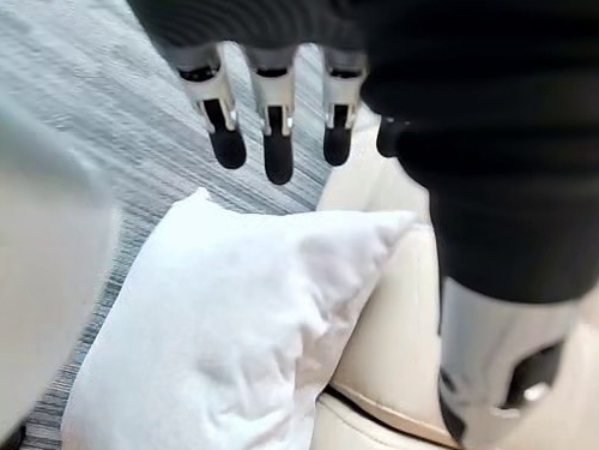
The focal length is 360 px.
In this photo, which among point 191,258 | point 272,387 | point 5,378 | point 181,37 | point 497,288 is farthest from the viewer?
point 191,258

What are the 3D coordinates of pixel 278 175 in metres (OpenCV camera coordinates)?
(-0.011, -0.027, 0.200)

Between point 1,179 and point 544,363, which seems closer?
point 544,363

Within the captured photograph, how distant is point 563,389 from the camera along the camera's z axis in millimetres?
405

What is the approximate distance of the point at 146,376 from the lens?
0.346 m

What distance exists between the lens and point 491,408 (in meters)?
0.081

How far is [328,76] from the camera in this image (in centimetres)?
13.4

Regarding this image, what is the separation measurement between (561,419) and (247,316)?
38.1 centimetres

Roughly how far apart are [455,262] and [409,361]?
0.310m

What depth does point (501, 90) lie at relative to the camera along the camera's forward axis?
52 millimetres

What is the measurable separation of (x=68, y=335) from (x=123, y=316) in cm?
24.0

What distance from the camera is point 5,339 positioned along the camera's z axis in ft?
0.557

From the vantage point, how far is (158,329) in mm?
369

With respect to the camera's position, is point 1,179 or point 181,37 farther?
point 1,179

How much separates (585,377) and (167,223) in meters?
0.574

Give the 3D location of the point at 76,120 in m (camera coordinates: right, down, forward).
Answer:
(-0.305, -0.143, 0.525)

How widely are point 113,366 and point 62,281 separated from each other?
0.793ft

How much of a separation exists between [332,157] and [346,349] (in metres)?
0.273

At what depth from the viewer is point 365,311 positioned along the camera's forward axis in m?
0.390

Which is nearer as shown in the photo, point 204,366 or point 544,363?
point 544,363

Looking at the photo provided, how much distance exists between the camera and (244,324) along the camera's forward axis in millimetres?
311

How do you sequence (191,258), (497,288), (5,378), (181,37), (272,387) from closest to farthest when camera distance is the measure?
(497,288) < (181,37) < (5,378) < (272,387) < (191,258)

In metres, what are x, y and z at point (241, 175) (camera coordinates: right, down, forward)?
(-0.102, -0.089, 0.659)
